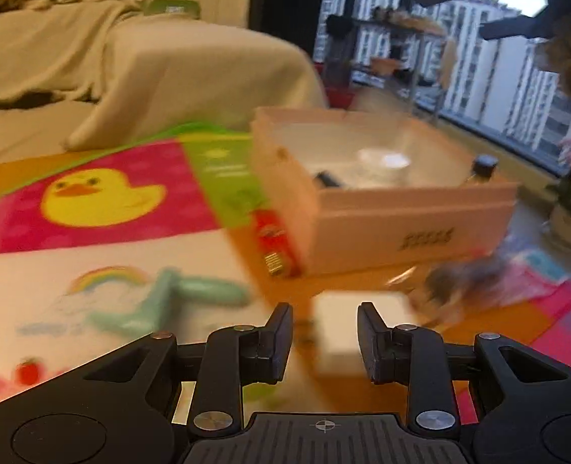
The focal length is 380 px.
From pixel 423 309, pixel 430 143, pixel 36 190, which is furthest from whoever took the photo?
pixel 430 143

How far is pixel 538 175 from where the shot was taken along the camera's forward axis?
1.760m

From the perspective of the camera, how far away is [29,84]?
773mm

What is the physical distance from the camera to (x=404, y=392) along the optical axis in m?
0.187

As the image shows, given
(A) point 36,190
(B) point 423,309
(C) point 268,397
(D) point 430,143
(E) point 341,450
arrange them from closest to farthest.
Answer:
1. (E) point 341,450
2. (C) point 268,397
3. (B) point 423,309
4. (A) point 36,190
5. (D) point 430,143

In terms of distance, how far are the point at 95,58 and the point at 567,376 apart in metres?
1.068

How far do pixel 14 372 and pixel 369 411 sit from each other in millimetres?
193

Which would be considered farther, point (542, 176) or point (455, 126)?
point (455, 126)

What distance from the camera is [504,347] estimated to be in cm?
8.0

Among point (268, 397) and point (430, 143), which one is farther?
point (430, 143)

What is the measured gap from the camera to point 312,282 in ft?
0.851

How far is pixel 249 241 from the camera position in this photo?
295mm

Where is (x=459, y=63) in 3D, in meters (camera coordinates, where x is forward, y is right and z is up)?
(2.243, 1.187, 1.169)

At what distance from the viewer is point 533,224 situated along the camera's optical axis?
1.594m

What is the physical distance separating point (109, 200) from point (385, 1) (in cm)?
301.4

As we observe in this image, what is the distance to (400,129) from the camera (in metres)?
0.437

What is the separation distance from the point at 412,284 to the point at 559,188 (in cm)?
170.4

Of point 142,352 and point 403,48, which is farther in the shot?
point 403,48

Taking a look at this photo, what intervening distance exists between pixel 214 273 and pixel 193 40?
0.346m

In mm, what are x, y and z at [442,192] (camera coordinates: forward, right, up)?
(258, 113, 29)

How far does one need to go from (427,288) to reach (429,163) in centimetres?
20.9

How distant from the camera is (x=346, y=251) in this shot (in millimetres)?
257

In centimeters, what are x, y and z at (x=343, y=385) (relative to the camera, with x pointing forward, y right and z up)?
(18.9, 2.9, -8.2)
